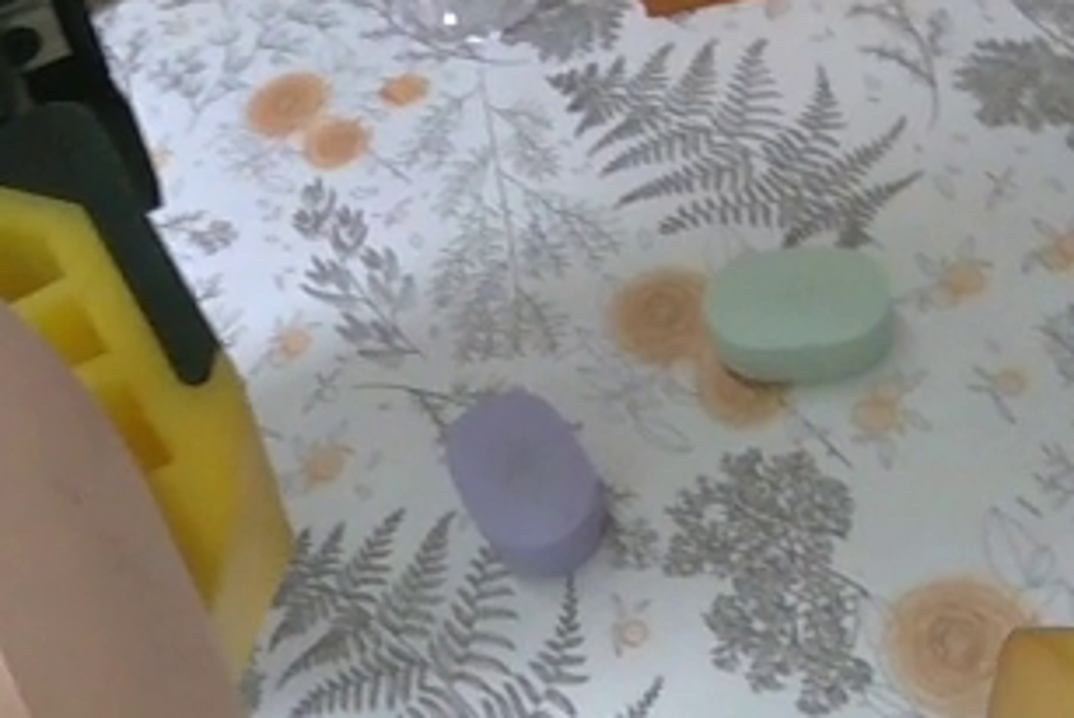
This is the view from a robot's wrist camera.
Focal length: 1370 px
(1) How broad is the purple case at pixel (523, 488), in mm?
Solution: 41 millimetres.
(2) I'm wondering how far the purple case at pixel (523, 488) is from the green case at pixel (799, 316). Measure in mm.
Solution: 103 millimetres.
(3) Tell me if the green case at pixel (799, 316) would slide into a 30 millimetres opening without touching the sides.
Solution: No.
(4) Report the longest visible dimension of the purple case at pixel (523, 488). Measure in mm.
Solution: 63 millimetres.
